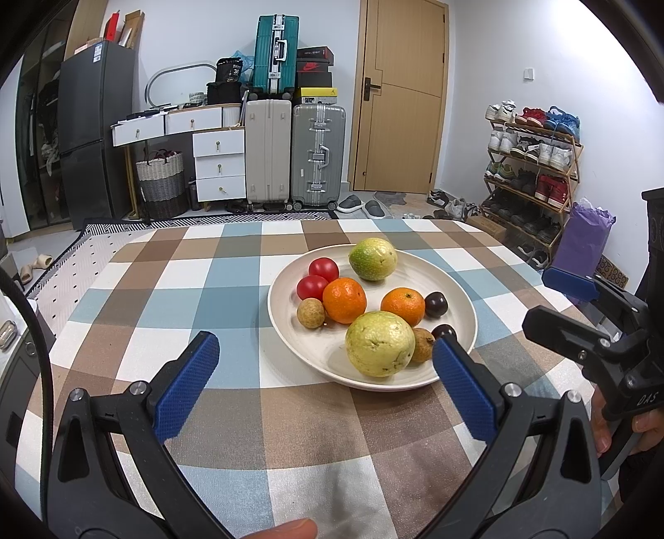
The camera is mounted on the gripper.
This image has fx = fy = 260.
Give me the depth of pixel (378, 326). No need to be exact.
0.2 m
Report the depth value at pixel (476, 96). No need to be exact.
1.7 m
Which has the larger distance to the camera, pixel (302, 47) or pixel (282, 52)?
Pixel (302, 47)
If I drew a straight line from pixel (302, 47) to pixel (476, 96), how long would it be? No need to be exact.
1.7 m
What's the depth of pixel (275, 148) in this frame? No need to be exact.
1.7 m
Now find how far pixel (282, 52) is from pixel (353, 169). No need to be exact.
1.3 m
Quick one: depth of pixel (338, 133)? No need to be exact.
1.6 m
